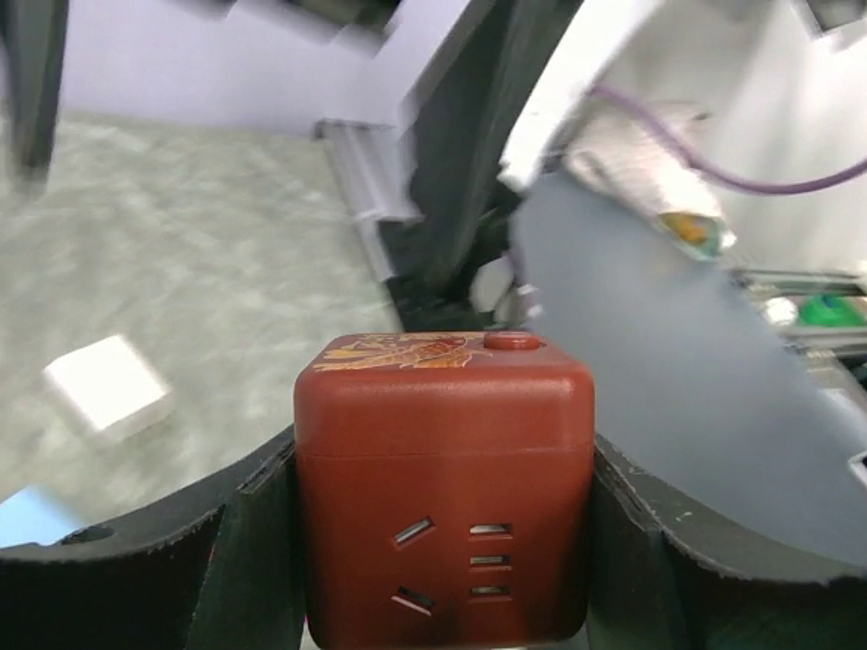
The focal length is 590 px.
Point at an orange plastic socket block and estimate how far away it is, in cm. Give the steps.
Position in the image: (445, 443)
Edges: (301, 497), (588, 490)
Size in pixels = sqrt((588 - 301)^2 + (497 - 490)^2) = 287 px
Actual size ≈ 5.4 cm
Distance = focal length * actual size / size in pixels = 590 * 5.4 / 287 = 11.1 cm
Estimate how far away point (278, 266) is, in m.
0.513
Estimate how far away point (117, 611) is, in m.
0.061
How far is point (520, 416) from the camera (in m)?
0.107
